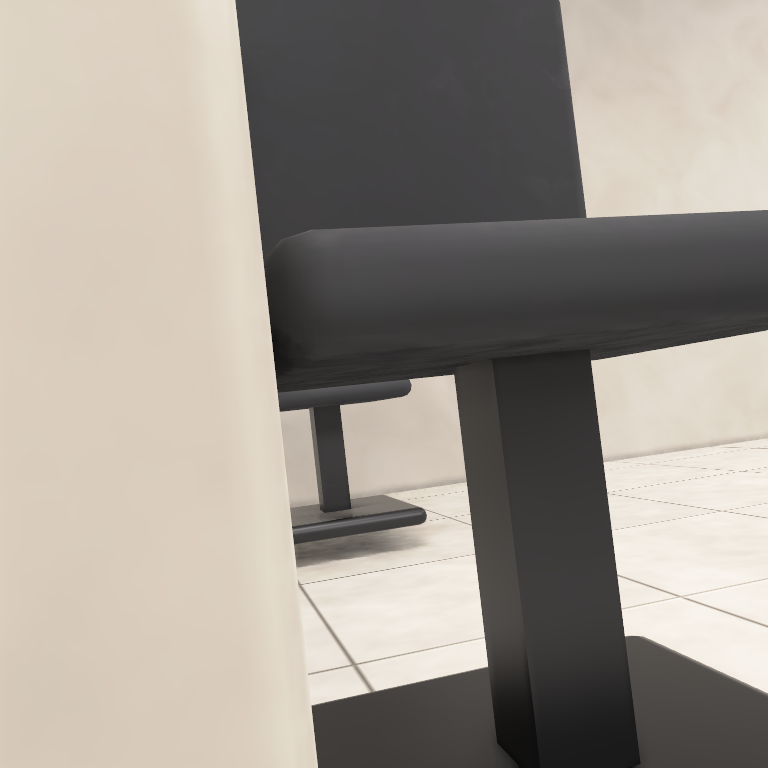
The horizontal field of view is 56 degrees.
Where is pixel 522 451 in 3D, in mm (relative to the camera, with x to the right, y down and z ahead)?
(101, 49, 521)

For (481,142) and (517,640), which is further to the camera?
(481,142)

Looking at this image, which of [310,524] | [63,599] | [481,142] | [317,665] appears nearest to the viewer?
[63,599]

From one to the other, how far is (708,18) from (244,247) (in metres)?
4.592

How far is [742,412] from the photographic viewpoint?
12.600 ft

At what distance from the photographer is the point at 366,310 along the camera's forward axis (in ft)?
1.032

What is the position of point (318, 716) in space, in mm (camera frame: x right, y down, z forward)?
(-62, 315, 678)

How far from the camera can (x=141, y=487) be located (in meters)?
0.207

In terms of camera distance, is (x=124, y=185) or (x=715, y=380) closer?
(x=124, y=185)

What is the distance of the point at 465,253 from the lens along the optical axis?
32.7cm

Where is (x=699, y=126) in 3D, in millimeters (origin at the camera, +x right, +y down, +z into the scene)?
(1713, -1398, 3885)

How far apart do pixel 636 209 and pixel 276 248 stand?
378.7cm

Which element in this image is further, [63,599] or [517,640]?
[517,640]

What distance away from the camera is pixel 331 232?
1.056ft

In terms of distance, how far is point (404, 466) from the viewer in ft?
10.954

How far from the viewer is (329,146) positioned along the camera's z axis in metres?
0.726

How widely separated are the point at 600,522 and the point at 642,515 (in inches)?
66.07

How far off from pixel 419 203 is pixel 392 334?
45.4cm

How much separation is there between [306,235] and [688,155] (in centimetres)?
408.1

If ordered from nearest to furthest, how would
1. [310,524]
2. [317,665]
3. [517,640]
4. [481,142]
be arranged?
[517,640]
[481,142]
[317,665]
[310,524]

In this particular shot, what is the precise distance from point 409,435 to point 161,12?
3163mm

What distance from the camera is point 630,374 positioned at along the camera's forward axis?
3.679 meters

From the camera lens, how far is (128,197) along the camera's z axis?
0.211 m
